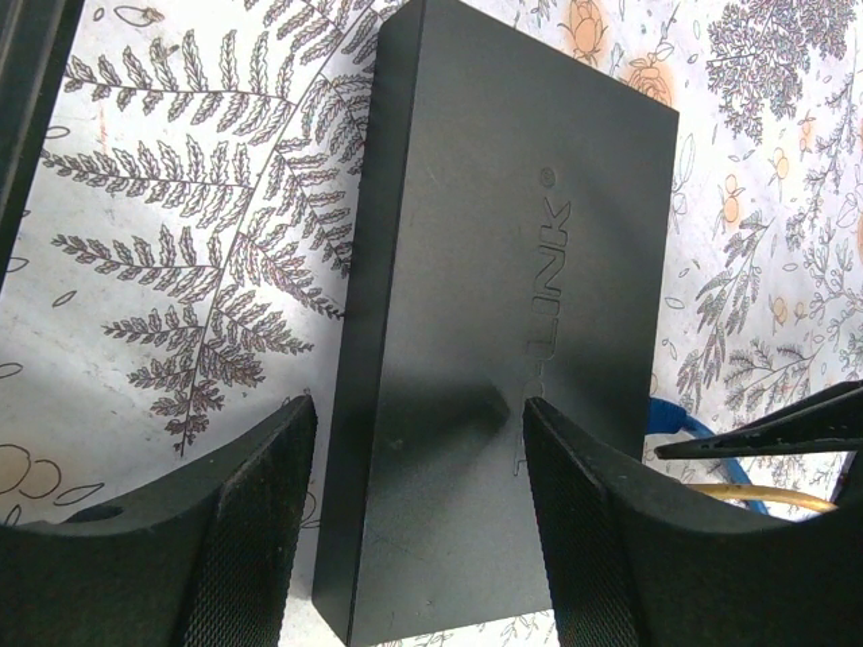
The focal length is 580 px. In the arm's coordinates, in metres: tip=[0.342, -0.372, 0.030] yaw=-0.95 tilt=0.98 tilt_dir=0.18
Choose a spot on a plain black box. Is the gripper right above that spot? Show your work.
Plain black box: at (503, 295)
Going straight down, the gripper lands at: (420, 402)
Offset right in the picture: about 0.020 m
Offset up in the picture: about 0.028 m
Picture right, in the arm's axes = (cos(yaw), sin(yaw)) = (cos(-0.95), sin(-0.95)) = (0.582, -0.813)
Picture up, in the arm's axes = (-sin(yaw), cos(yaw)) = (0.813, 0.582)
Move = offset right * picture right + offset up * picture up = 0.020 * (0.582, -0.813) + 0.028 * (0.813, 0.582) = (0.034, 0.000) m
Target = tip + move = (0.342, -0.372) + (0.034, 0.000) = (0.376, -0.372) m
Distance to move = sqrt(0.034^2 + 0.000^2) = 0.034 m
Lined up (within 0.02 m)? 0.034 >= 0.02, so no
